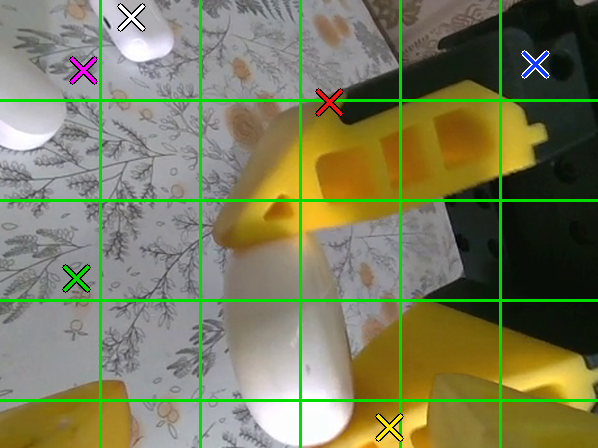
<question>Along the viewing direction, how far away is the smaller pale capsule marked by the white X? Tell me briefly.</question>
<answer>Maybe 0.315 meters.</answer>
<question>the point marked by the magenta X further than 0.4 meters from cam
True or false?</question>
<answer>false</answer>
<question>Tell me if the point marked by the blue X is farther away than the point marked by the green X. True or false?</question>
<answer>false</answer>
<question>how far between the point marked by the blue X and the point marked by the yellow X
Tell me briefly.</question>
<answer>0.079 meters</answer>
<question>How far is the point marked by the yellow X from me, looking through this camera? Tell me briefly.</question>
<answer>Estimated at 0.112 meters.</answer>
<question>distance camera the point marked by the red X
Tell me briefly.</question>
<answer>0.097 meters.</answer>
